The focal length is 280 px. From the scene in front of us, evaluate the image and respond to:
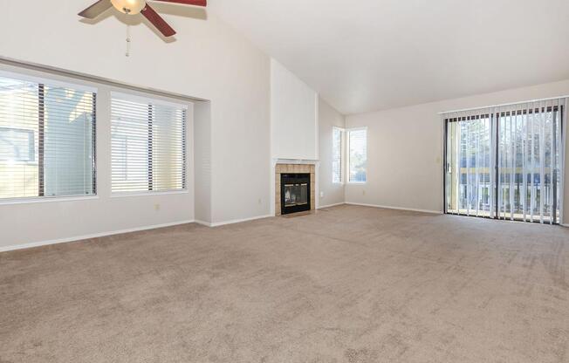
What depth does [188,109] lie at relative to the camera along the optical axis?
5.50 m

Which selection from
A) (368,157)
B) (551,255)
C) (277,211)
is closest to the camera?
(551,255)

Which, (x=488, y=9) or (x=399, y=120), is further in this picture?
(x=399, y=120)

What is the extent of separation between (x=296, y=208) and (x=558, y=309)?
505 cm

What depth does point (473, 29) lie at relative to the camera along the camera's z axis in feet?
13.4

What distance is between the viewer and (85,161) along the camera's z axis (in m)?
4.30

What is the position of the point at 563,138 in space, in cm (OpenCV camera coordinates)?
(513, -79, 512)

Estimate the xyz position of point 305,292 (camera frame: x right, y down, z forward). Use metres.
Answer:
(0.17, 0.94, 2.36)

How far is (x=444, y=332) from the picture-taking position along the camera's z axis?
177 centimetres

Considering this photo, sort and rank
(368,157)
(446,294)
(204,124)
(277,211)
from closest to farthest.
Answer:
(446,294) → (204,124) → (277,211) → (368,157)

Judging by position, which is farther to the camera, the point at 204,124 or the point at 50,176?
the point at 204,124

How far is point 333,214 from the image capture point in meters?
6.54

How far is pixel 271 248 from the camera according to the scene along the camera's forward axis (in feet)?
12.2

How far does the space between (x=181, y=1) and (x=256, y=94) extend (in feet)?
9.82

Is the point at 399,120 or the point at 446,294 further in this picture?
the point at 399,120

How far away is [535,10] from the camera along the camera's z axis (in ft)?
11.8

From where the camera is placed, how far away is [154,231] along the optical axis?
471 centimetres

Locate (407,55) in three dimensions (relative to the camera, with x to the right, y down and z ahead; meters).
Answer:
(2.22, -2.26, 5.00)

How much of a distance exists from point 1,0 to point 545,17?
6.73 meters

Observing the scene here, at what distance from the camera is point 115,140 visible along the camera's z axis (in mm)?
4582

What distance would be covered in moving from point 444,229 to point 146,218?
522 cm

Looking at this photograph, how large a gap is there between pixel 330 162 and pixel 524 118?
4278 mm

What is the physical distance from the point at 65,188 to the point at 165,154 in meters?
1.63
